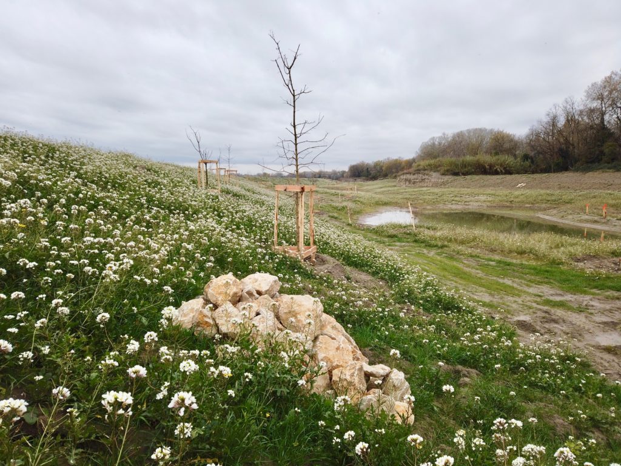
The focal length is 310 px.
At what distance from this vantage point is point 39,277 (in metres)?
4.57

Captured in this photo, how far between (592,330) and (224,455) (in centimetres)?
1328

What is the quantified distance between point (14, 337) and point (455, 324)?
10192mm

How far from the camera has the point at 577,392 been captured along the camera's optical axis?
6812mm

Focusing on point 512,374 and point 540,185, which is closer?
point 512,374

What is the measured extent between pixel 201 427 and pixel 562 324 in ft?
43.6

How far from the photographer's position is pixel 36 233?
5.92 metres

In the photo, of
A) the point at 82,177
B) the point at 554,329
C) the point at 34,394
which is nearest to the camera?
the point at 34,394

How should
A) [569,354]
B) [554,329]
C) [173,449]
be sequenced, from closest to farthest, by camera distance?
1. [173,449]
2. [569,354]
3. [554,329]

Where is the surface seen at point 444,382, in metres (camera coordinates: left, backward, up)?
(-2.63, -6.02, -2.92)

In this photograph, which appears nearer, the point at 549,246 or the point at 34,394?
the point at 34,394

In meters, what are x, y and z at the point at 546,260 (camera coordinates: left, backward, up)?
(-15.60, -20.34, -1.78)

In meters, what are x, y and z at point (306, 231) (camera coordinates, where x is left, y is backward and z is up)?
(0.23, -17.70, 0.09)

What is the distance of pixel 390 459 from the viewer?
2.96m

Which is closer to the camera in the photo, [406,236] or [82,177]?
[82,177]

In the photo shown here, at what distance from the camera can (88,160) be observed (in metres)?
16.5

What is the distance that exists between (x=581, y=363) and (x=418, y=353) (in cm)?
499

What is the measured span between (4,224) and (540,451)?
8.34 metres

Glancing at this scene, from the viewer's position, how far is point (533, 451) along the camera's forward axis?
10.1ft

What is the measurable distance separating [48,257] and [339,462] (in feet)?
18.1

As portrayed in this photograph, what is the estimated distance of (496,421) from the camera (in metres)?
3.38

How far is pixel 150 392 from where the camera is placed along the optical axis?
3000mm

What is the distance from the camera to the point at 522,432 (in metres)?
4.86
